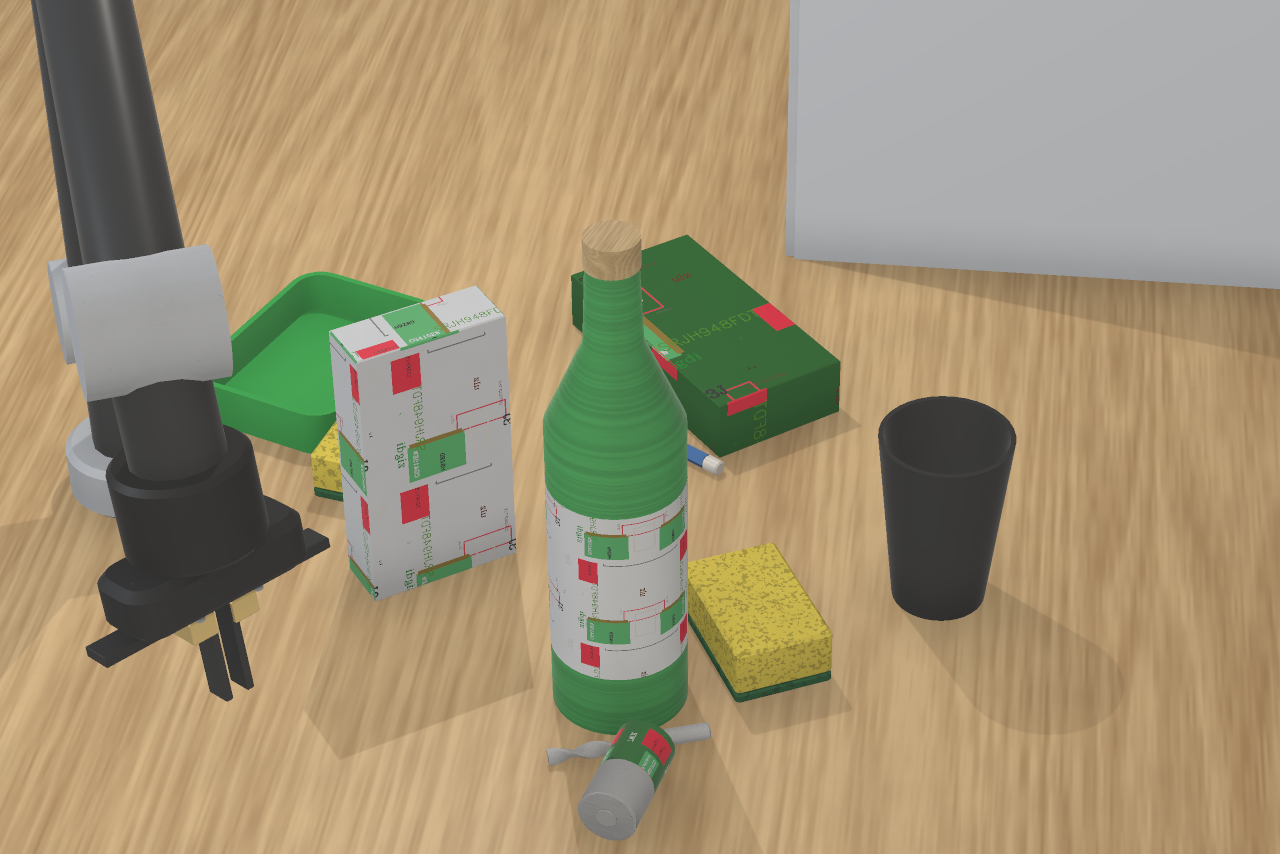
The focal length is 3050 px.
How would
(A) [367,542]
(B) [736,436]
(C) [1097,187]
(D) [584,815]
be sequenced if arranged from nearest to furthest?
(D) [584,815] → (A) [367,542] → (B) [736,436] → (C) [1097,187]

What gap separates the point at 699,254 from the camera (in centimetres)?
199.7

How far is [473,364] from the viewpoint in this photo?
171.6 cm

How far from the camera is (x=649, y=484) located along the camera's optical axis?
5.189 feet

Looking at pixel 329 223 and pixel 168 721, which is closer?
pixel 168 721

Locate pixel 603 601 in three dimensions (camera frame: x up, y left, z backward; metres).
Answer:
(-0.093, 0.019, -1.623)

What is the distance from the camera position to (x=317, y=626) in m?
1.757

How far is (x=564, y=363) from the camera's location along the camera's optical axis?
196.8 centimetres

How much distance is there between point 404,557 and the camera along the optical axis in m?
1.766

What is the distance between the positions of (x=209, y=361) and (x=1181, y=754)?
0.603 meters

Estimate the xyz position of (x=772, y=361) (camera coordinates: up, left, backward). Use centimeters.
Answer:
(4.1, -8.2, -189.7)

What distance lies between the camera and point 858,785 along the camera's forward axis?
164.4 centimetres

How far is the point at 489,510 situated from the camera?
1780mm

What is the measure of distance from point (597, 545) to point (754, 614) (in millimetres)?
142

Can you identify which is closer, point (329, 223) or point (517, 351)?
point (517, 351)

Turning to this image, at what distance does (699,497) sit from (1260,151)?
442 millimetres

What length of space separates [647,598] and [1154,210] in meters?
0.557
